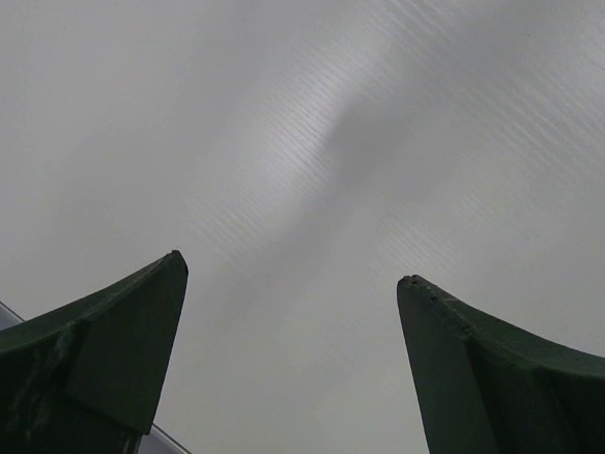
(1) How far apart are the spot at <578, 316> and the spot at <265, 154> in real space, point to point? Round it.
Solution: 22 centimeters
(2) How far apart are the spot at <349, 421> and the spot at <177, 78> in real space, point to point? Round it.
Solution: 29 centimeters
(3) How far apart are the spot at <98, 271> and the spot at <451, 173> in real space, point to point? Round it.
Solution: 28 centimeters
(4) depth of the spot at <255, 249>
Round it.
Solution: 29 centimeters
